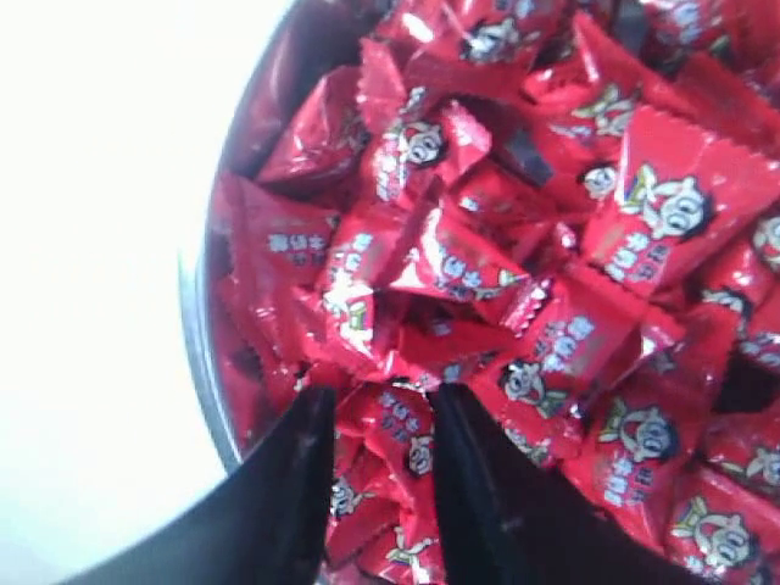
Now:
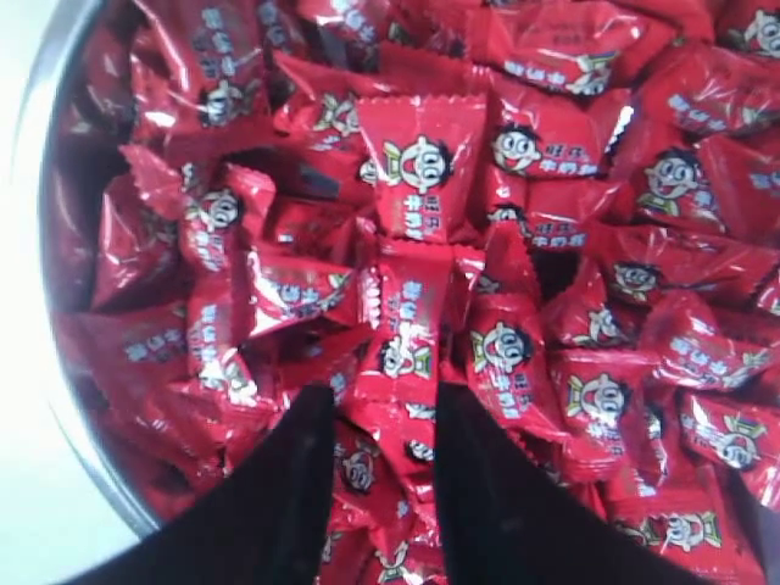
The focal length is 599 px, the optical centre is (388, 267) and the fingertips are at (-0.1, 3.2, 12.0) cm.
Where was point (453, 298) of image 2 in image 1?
[617, 357]
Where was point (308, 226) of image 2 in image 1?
[500, 204]
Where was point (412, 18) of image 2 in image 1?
[748, 41]
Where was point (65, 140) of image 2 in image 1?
[310, 4]
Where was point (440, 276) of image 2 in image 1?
[619, 329]
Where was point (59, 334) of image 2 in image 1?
[218, 188]
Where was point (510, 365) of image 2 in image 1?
[642, 454]
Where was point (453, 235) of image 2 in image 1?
[658, 296]
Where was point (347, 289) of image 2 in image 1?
[510, 290]
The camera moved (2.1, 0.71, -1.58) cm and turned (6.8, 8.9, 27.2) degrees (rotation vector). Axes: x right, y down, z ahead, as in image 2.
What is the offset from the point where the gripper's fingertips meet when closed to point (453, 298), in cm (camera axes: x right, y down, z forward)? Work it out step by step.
Same point in image 1: (617, 357)
Lens distortion: small
Corrected for the turn = (617, 357) rotated by (-6.8, -8.9, -27.2) degrees = (552, 332)
Parallax in x = 552 - 453 = 99 px
Pixels from centre = 552 - 388 = 164 px
Depth = (focal length * move right - pixels from centre * move ahead) / parallax = (599 * 2.1 - 164 * (-1.58)) / 99 = (1257.9 - (-259.12)) / 99 = 1517.02 / 99 = 15.3 cm
Right of the camera = (x - centre x) * depth / focal length = (453 - 388) * 15.3 / 599 = 1.7 cm
Down from the camera = (y - centre y) * depth / focal length = (298 - 267) * 15.3 / 599 = 0.8 cm
From the fingertips = (right, down, depth) - fingertips = (1.7, 0.8, 15.3) - (-0.1, 3.2, 12.0) = (1.8, -2.4, 3.3) cm
Between the fingers? no
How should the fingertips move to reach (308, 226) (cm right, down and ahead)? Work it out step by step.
Same point in image 1: (500, 204)
Lens distortion: small
Corrected for the turn = (500, 204) rotated by (-6.8, -8.9, -27.2) degrees = (385, 251)
Parallax in x = 385 - 308 = 77 px
Pixels from centre = 385 - 388 = -3 px
Depth = (focal length * move right - pixels from centre * move ahead) / parallax = (599 * 2.1 - (-3) * (-1.58)) / 77 = (1257.9 - 4.74) / 77 = 1253.16 / 77 = 16.3 cm
Right of the camera = (x - centre x) * depth / focal length = (308 - 388) * 16.3 / 599 = -2.2 cm
Down from the camera = (y - centre y) * depth / focal length = (226 - 267) * 16.3 / 599 = -1.1 cm
From the fingertips = (right, down, depth) - fingertips = (-2.2, -1.1, 16.3) - (-0.1, 3.2, 12.0) = (-2.1, -4.3, 4.3) cm
Between the fingers? no
